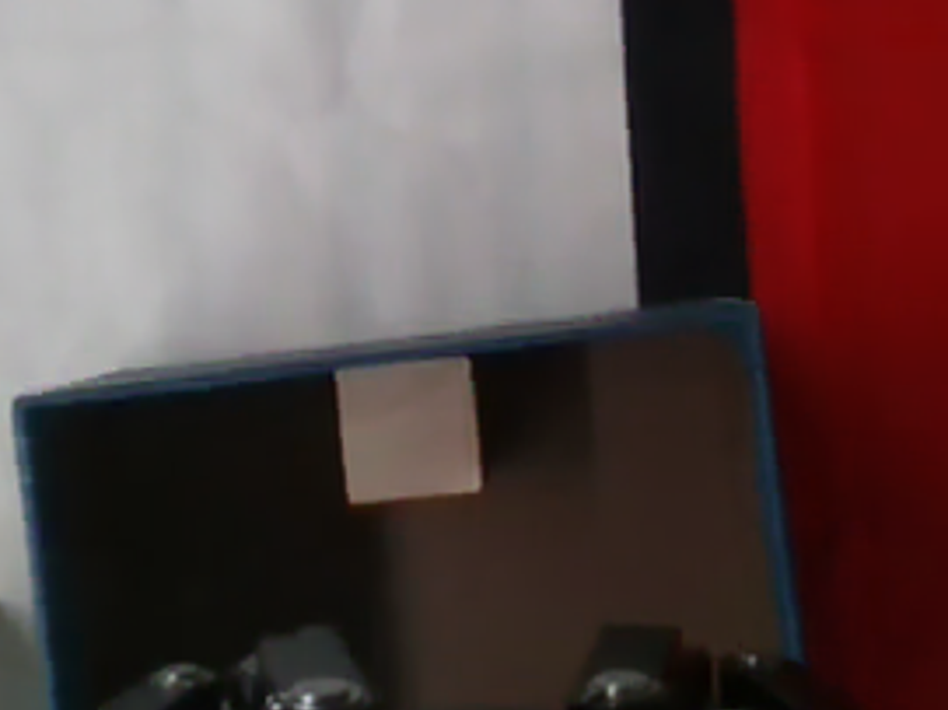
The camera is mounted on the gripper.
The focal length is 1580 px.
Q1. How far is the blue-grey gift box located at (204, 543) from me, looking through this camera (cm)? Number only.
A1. 37

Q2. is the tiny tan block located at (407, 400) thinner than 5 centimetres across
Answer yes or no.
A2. yes

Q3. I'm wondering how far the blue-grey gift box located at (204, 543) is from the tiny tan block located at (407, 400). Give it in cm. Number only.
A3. 7

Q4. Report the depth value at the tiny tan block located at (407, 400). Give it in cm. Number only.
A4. 35

